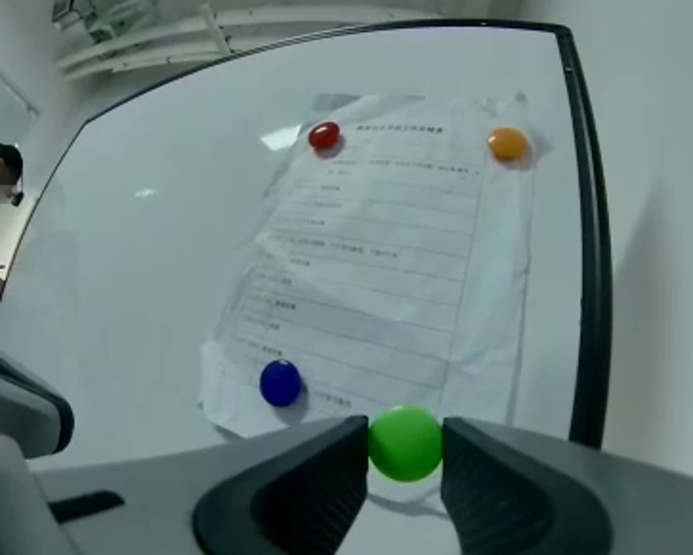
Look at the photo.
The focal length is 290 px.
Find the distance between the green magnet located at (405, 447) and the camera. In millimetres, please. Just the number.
103
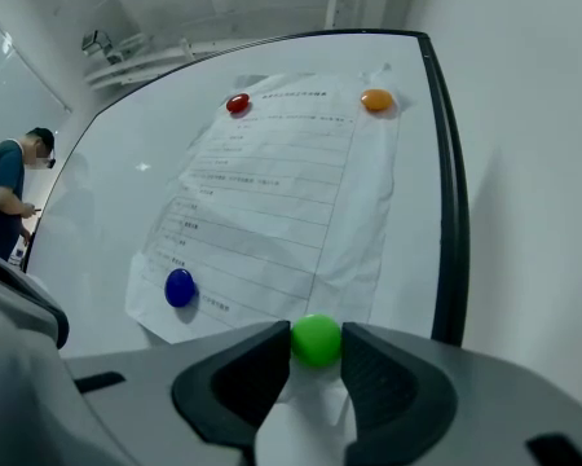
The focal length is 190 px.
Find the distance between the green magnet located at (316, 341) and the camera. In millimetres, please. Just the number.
111
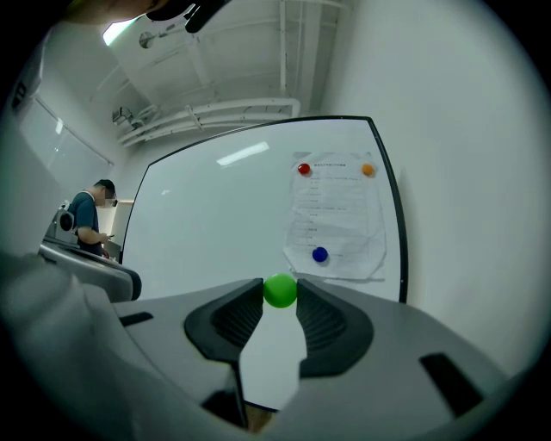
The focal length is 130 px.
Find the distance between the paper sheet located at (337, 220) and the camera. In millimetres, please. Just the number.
256
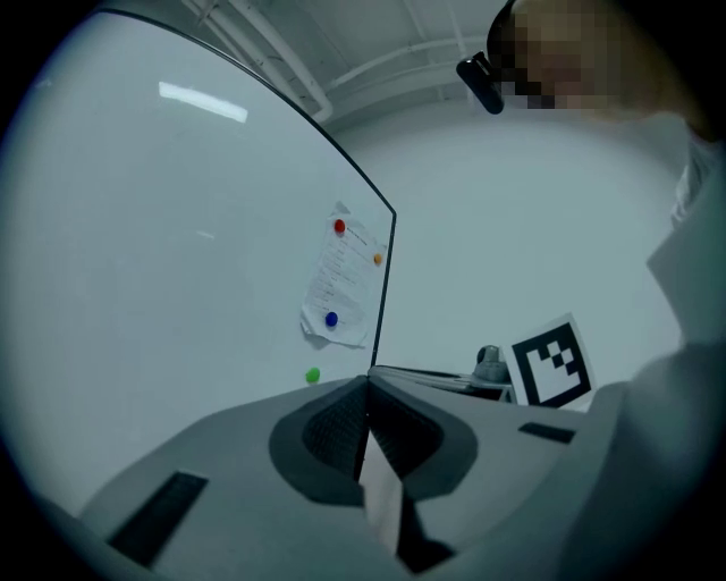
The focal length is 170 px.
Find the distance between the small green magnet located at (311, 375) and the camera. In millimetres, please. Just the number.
299
